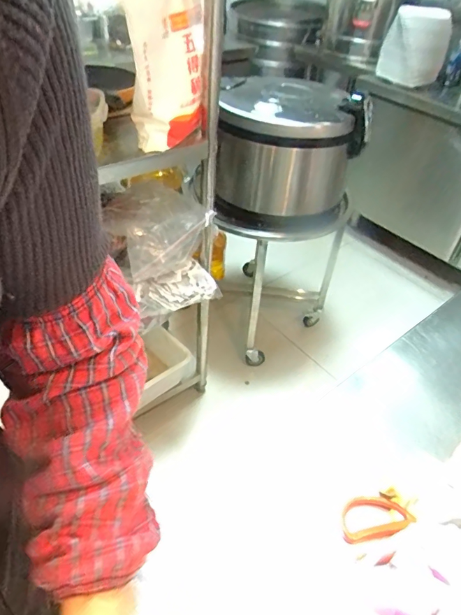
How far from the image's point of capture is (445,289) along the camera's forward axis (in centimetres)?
216.8

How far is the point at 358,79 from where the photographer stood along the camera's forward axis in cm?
215.1

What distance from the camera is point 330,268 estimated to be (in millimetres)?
1832

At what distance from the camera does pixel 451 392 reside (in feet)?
2.021

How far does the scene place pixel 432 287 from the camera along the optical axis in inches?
84.56

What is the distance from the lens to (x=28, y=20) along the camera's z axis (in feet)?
0.492

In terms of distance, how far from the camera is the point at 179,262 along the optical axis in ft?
3.461

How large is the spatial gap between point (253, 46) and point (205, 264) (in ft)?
6.046

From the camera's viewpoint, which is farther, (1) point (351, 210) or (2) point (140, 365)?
(1) point (351, 210)

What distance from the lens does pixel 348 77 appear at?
228.6cm

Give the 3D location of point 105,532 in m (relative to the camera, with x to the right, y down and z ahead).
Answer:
(-0.083, 0.150, 0.281)

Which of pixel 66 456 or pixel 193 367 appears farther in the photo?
pixel 193 367

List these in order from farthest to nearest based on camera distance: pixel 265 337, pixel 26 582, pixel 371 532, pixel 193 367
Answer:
1. pixel 265 337
2. pixel 193 367
3. pixel 371 532
4. pixel 26 582

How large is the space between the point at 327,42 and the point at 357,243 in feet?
3.813

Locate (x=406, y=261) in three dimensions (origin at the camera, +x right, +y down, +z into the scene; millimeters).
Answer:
(970, -252, 2324)

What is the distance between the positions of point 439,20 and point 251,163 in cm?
103.4

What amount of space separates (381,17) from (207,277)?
6.173 ft

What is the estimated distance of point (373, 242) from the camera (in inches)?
96.92

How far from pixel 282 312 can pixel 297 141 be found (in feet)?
2.924

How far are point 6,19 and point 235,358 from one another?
165.3 centimetres

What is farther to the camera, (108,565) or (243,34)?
(243,34)

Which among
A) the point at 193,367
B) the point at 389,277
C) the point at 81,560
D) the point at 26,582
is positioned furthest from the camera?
the point at 389,277

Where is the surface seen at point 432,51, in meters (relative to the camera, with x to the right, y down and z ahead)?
(0.830, -1.050, 1.733)
